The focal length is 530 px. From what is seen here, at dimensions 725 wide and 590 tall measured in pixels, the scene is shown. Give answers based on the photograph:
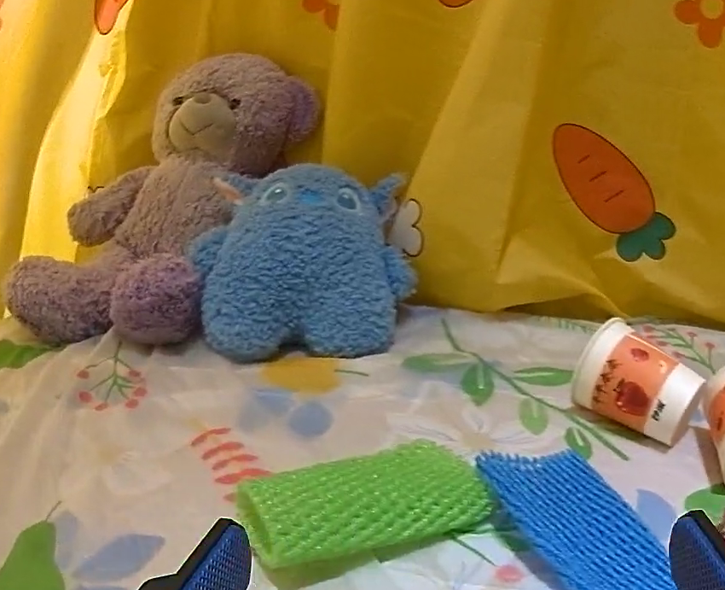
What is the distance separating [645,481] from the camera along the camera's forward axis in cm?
26.6

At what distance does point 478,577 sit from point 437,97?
0.435 m

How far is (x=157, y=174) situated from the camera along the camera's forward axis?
21.73 inches

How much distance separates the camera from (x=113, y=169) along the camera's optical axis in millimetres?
626

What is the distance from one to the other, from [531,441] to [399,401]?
97mm

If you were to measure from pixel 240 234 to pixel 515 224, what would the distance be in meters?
0.246

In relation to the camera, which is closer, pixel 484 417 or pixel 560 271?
pixel 484 417

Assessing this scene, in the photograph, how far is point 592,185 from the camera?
48.5cm

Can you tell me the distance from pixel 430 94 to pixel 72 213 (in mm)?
422

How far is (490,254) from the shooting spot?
0.449 meters

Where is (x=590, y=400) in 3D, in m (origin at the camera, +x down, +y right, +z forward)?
(0.070, 0.156, 0.326)

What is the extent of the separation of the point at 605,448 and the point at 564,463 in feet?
0.203

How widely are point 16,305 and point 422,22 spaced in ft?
1.537

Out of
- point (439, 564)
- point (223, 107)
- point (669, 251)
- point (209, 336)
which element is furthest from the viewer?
point (223, 107)

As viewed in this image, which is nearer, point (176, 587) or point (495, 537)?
point (176, 587)

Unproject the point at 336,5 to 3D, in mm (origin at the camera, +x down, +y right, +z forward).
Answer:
(-338, -45, 541)

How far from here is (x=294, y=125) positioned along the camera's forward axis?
1.917 ft

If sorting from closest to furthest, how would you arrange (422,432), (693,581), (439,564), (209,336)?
(693,581)
(439,564)
(422,432)
(209,336)

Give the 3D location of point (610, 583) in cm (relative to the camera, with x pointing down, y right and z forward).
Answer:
(12.5, 10.6, 18.2)

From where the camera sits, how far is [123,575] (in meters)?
0.205

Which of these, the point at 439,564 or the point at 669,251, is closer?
the point at 439,564

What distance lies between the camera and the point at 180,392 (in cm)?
36.7

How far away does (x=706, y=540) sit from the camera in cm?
7.8
